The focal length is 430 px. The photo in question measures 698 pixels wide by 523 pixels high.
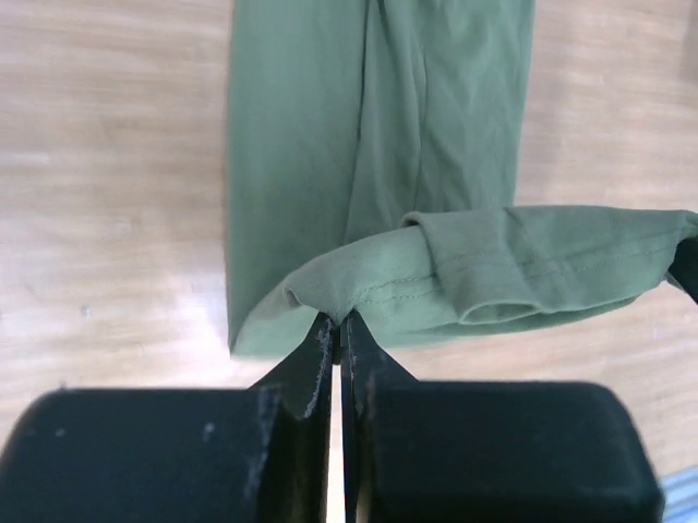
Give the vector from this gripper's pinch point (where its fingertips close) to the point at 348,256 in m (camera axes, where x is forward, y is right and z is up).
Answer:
(-0.006, 0.003, 0.021)

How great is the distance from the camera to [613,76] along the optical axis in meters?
0.333

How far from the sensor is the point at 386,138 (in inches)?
10.96

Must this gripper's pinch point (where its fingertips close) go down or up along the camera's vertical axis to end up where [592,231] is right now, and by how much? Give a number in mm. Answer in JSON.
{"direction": "up", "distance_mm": 31}

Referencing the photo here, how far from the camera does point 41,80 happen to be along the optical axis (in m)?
0.208

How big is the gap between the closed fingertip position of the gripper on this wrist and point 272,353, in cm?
14.2

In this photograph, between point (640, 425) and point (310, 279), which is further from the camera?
point (640, 425)

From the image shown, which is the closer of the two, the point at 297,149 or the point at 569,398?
the point at 569,398

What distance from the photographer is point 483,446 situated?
0.031 metres

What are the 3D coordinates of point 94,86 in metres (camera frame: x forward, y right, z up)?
(0.217, -0.131, 0.091)

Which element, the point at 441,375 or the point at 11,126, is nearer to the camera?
the point at 11,126

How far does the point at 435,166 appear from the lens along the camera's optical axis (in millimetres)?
294

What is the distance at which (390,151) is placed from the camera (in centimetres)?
28.1

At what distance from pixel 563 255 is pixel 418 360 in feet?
0.609

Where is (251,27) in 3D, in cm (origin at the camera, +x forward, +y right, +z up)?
(23.6, -5.5, 13.1)

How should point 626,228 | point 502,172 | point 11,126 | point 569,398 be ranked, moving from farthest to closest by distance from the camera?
1. point 502,172
2. point 11,126
3. point 626,228
4. point 569,398

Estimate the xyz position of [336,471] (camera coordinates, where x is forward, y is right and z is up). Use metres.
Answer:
(0.089, -0.003, -0.043)

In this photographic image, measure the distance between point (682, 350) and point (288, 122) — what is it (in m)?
0.472

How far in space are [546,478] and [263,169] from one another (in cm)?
24.6

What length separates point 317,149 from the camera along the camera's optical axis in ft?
0.869

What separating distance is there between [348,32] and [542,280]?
0.189 metres

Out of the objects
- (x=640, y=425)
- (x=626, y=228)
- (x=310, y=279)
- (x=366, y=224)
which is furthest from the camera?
(x=640, y=425)

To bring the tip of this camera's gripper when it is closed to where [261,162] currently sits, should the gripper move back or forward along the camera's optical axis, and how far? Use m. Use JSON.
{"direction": "forward", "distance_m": 0.105}

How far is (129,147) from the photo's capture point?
228mm

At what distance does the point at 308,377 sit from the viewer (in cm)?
8.5

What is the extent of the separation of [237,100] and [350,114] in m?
0.069

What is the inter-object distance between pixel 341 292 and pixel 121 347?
17.7 centimetres
